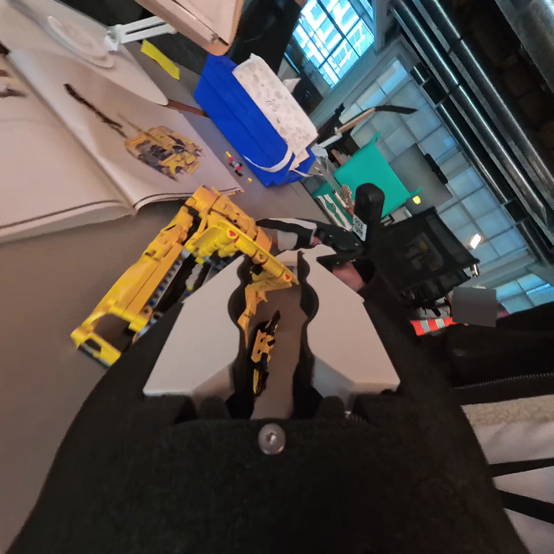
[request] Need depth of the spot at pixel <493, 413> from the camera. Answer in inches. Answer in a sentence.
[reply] Relative to the camera, the spot at pixel <493, 413> sits at a depth of 10.1 inches.
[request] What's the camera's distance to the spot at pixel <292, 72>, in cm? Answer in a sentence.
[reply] The spot at pixel <292, 72> sits 437.8 centimetres from the camera.
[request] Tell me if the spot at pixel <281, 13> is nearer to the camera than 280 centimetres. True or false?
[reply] True
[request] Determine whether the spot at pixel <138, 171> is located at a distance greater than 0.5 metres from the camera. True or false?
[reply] False
